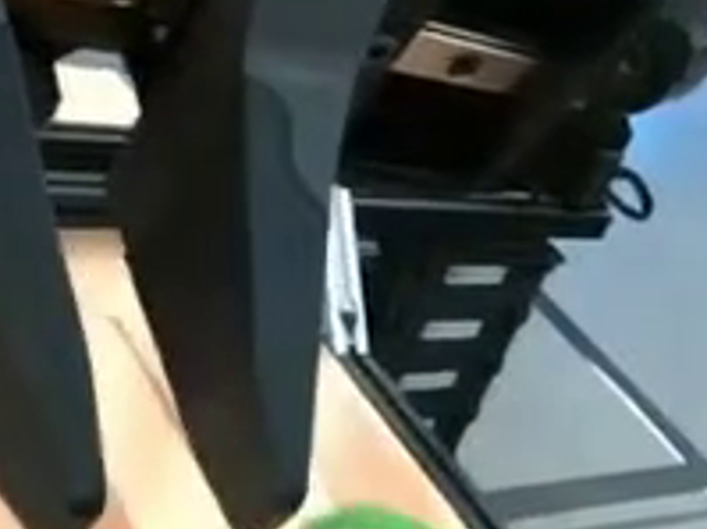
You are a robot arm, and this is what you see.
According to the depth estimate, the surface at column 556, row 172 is 76.7 centimeters from the camera.
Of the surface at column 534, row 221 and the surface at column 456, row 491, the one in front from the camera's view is the surface at column 456, row 491.
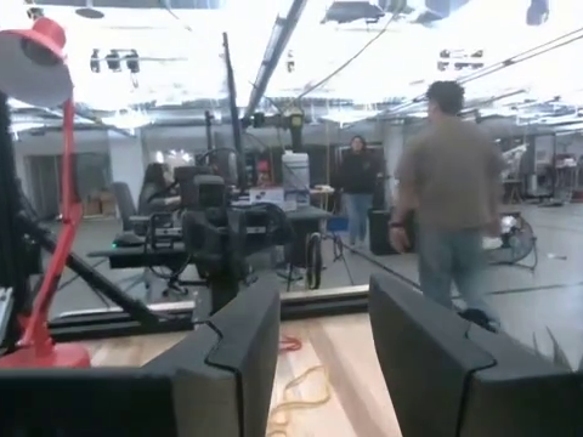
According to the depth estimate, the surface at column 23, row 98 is 60.7 centimeters from the camera.
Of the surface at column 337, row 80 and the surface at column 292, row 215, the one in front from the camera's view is the surface at column 292, row 215.
